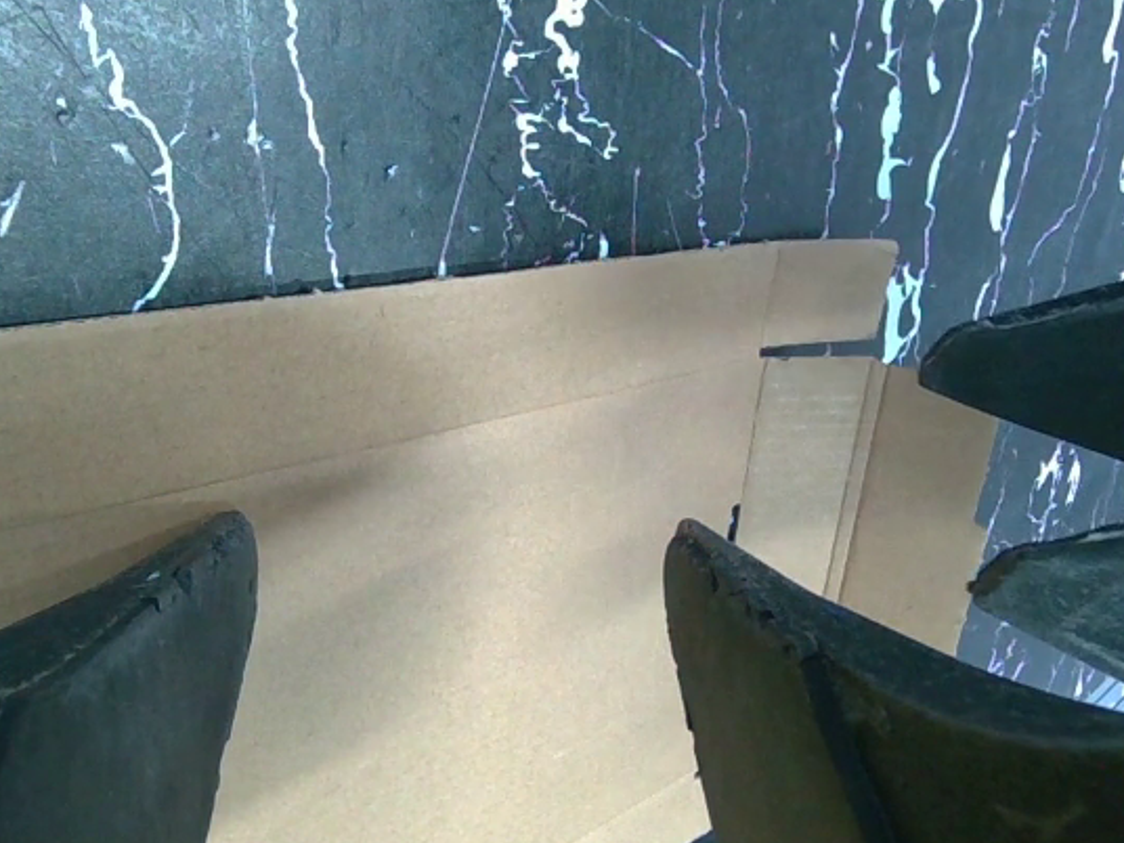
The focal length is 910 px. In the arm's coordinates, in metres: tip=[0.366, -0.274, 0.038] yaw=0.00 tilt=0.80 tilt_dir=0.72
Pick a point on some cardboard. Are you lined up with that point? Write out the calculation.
Cardboard: at (462, 437)
Going straight down, the gripper lands at: (380, 487)
Gap right in the image ≈ 0.019 m
Gap up in the image ≈ 0.005 m
Image right, in the arm's axes = (cos(yaw), sin(yaw)) = (cos(0.00), sin(0.00)) = (1.000, 0.000)
Image up, in the arm's axes = (-sin(yaw), cos(yaw)) = (0.000, 1.000)
Move = gap right × image right + gap up × image up = 0.019 × (1.000, 0.000) + 0.005 × (0.000, 1.000) = (0.019, 0.005) m
Goal = tip + move = (0.366, -0.274) + (0.019, 0.005) = (0.385, -0.269) m
Length of the move = √(0.019² + 0.005²) = 0.01965 m
Lined up (within 0.02 m)? 0.01965 < 0.02, so yes
